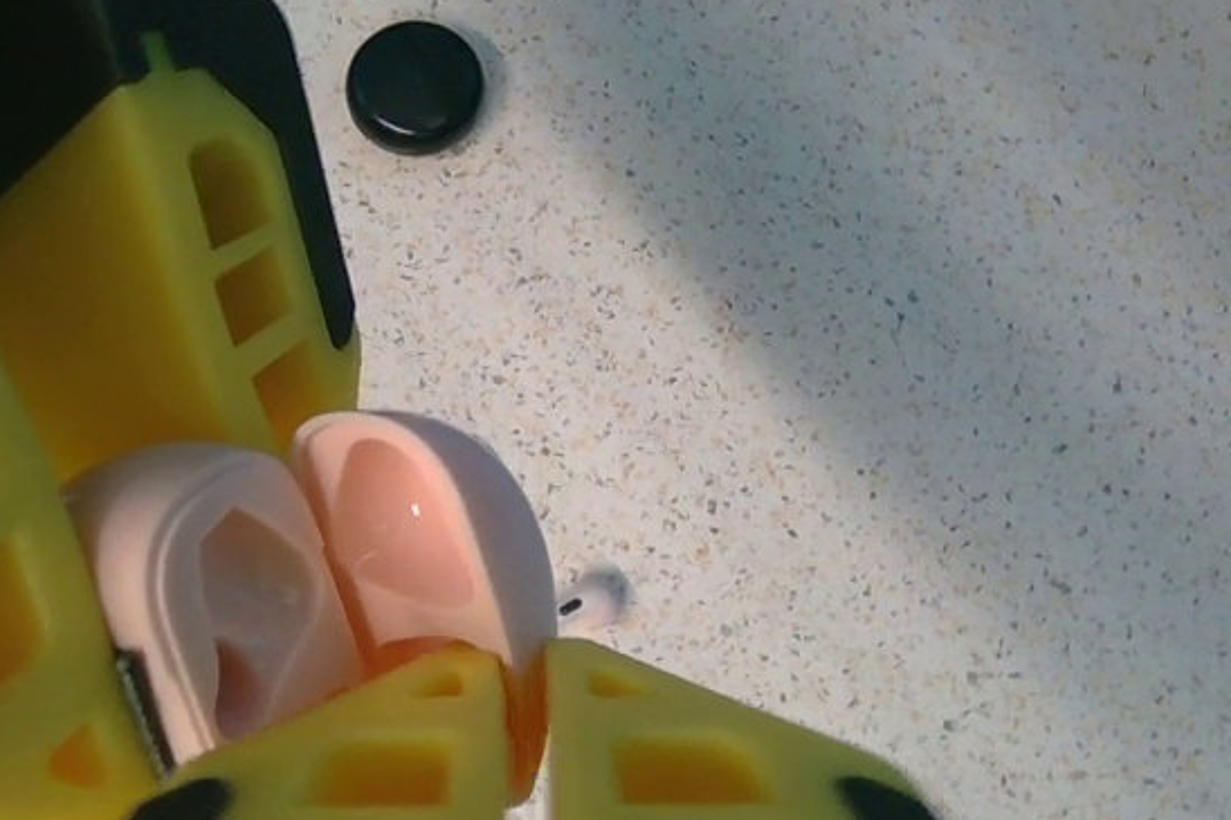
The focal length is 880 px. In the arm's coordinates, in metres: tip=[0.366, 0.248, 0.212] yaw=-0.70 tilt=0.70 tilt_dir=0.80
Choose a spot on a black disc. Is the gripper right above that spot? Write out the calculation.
Black disc: at (414, 77)
Going straight down, the gripper lands at: (490, 606)
Gap right in the picture ≈ -0.027 m
Gap up in the picture ≈ 0.178 m
Picture right, in the arm's axes = (cos(yaw), sin(yaw)) = (cos(-0.70), sin(-0.70)) = (0.765, -0.644)
Picture up, in the arm's axes = (-sin(yaw), cos(yaw)) = (0.644, 0.765)
Move = gap right · picture right + gap up · picture up = -0.027 · (0.765, -0.644) + 0.178 · (0.644, 0.765) = (0.094, 0.154) m
New position = tip + move = (0.366, 0.248) + (0.094, 0.154) = (0.460, 0.402) m
Length of the move = √(0.094² + 0.154²) = 0.180 m
Lined up (within 0.02 m)? 0.180 ≥ 0.02, so no
